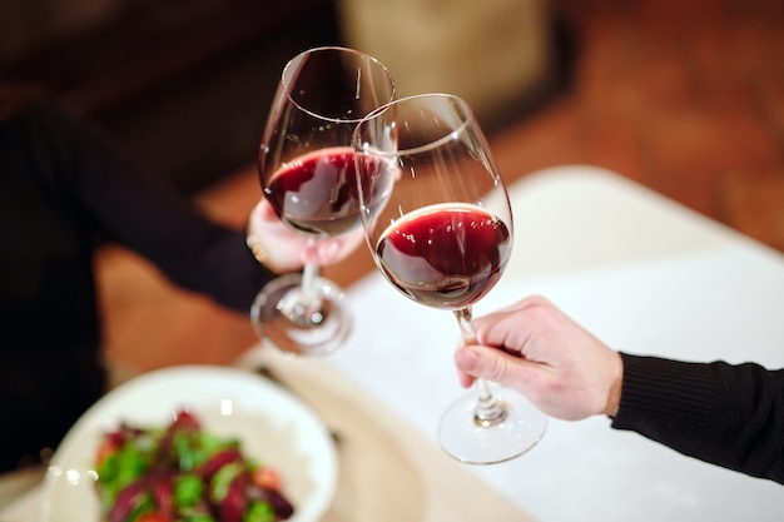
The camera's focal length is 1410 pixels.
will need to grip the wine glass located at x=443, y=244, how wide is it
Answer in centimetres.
about 8.0 centimeters
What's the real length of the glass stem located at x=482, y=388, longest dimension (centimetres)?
about 7.8 centimeters
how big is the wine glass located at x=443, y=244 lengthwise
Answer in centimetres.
about 21.2 centimeters
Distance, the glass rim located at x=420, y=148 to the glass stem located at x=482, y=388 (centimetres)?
about 19.4 centimeters
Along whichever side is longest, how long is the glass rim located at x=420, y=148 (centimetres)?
about 7.0 centimeters
